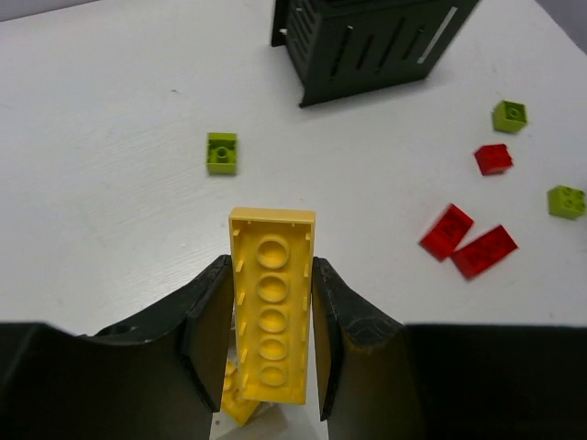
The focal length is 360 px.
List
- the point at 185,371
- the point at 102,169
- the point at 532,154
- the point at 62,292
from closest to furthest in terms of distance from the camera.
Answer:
1. the point at 185,371
2. the point at 62,292
3. the point at 102,169
4. the point at 532,154

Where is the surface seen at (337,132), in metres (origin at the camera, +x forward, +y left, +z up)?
(0.436, -0.061, 0.110)

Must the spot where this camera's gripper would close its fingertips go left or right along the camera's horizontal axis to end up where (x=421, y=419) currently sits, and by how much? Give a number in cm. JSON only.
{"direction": "right", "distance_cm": 1.9}

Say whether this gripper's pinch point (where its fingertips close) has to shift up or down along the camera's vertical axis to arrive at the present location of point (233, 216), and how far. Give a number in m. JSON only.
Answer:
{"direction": "up", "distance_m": 0.019}

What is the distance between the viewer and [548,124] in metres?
0.485

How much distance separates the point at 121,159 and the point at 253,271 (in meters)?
0.309

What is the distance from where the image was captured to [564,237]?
1.399ft

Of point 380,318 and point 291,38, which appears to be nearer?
point 380,318

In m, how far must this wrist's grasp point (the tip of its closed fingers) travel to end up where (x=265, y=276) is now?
0.010

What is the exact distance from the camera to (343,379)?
0.205 feet

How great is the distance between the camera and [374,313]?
8.8 centimetres

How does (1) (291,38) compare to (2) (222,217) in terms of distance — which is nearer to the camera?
(2) (222,217)

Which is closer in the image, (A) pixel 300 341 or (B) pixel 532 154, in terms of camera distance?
(A) pixel 300 341

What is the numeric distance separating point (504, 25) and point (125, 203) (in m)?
0.600

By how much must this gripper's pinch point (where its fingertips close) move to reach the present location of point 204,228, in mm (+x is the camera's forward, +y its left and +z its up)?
(225, 80, 11)

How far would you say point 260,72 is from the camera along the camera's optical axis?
452mm

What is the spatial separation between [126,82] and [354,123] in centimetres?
27.8

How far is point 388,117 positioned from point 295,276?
369 mm

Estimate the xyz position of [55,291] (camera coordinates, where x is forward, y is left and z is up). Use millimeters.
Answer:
(335, 217, -64)

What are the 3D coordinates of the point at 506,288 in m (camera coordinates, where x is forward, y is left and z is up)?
(0.395, -0.244, -0.072)

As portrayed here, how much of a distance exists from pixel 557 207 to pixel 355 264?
0.262 meters

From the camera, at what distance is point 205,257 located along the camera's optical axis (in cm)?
36.5

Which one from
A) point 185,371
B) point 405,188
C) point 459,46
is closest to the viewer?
point 185,371

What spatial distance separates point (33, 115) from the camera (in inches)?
15.42

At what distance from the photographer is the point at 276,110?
436 mm

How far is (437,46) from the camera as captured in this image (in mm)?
422
